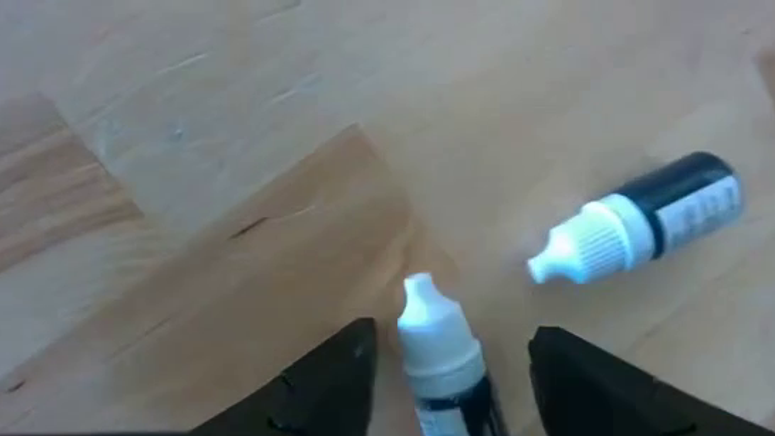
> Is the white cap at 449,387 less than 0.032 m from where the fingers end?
yep
